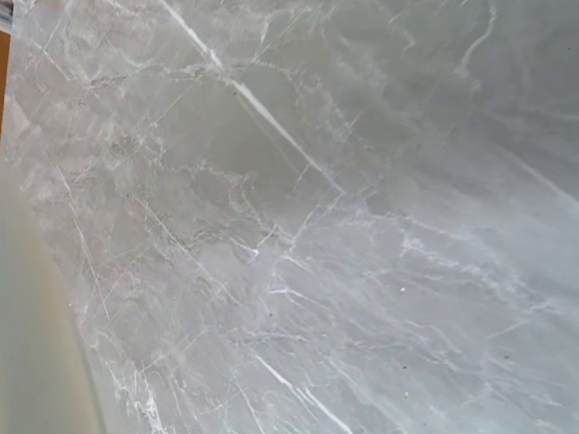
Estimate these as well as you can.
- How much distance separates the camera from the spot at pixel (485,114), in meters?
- Looks like 0.315 m.
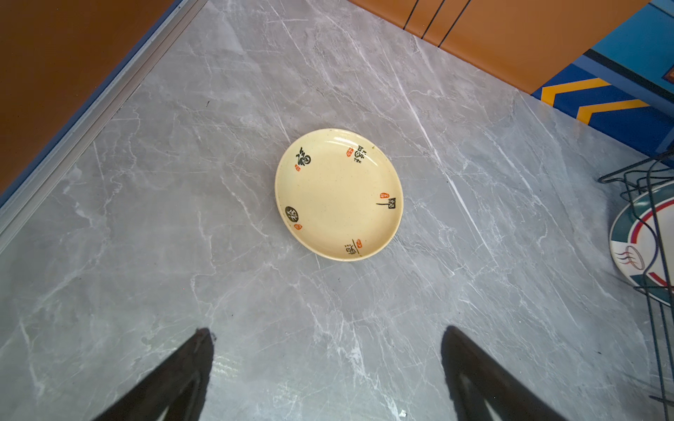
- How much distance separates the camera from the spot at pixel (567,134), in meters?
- Looks like 0.422 m.
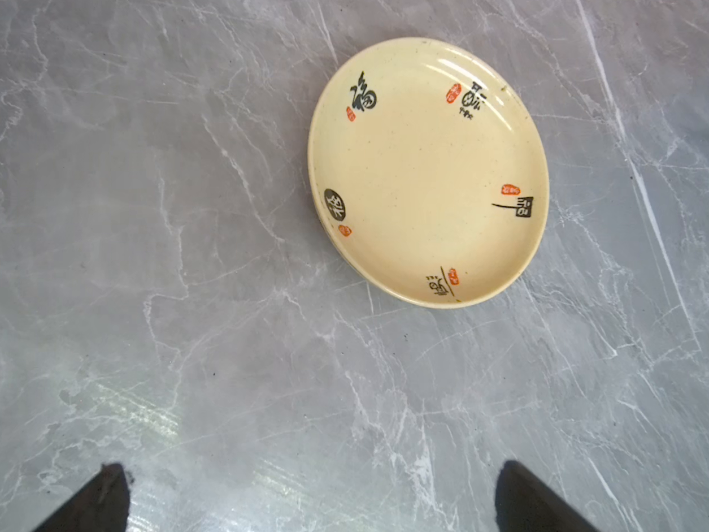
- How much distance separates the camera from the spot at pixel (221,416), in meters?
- Looks like 0.199 m.
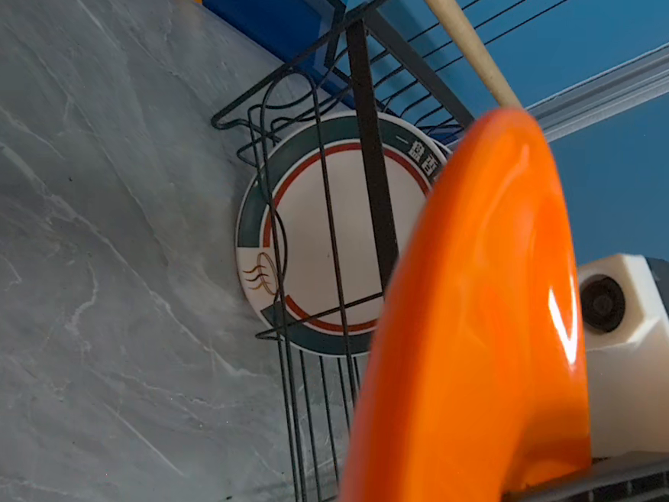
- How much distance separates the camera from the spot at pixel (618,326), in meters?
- Looks like 0.177 m.
